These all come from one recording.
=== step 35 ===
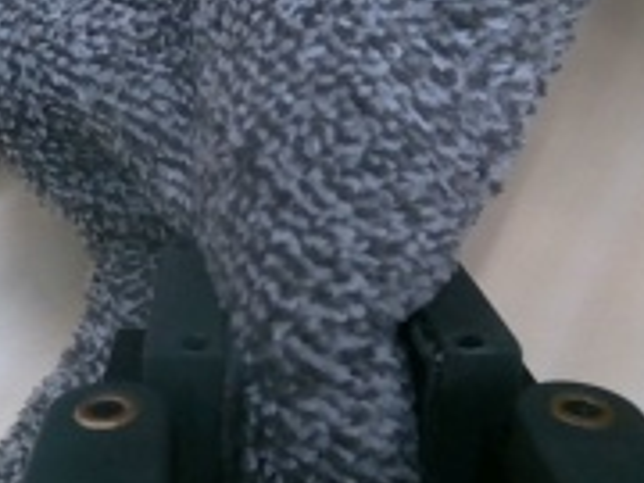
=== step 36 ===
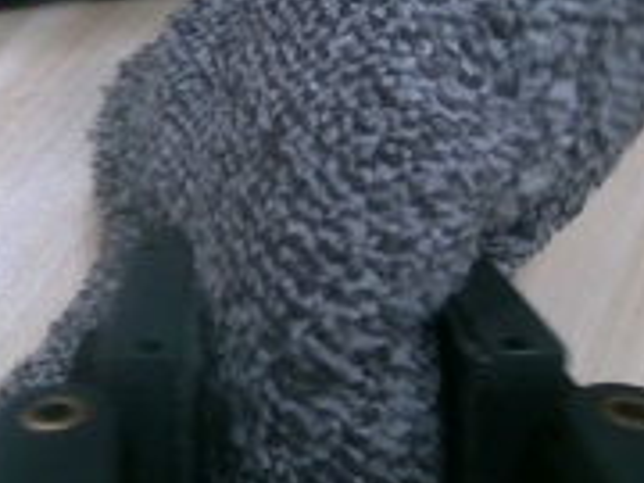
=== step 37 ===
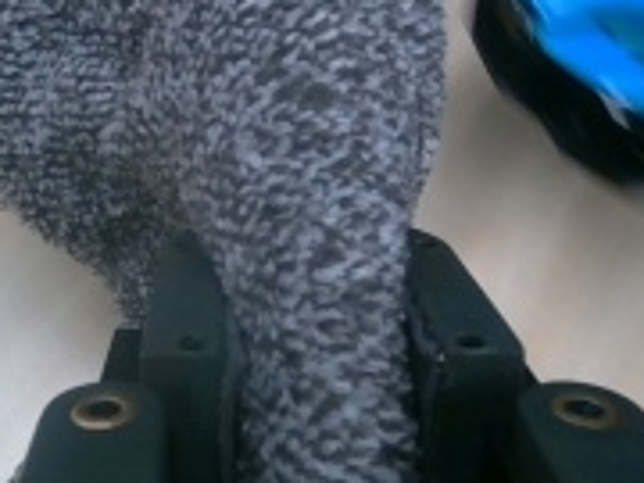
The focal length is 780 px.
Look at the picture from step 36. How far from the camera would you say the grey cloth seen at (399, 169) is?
3.1 in
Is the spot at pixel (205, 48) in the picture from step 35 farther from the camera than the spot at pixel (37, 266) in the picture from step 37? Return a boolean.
false
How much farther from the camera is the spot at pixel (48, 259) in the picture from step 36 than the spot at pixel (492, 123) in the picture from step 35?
1.8 in
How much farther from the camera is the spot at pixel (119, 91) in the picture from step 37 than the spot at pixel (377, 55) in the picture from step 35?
0.8 in
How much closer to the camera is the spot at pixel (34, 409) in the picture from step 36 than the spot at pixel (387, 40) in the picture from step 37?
0.8 in
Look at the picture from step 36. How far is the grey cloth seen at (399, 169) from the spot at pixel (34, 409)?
1.6 in
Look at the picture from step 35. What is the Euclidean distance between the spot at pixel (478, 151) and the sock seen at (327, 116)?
0.6 in
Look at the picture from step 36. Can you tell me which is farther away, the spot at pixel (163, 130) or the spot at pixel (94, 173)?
the spot at pixel (94, 173)
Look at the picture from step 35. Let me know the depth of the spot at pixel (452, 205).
3.1 in
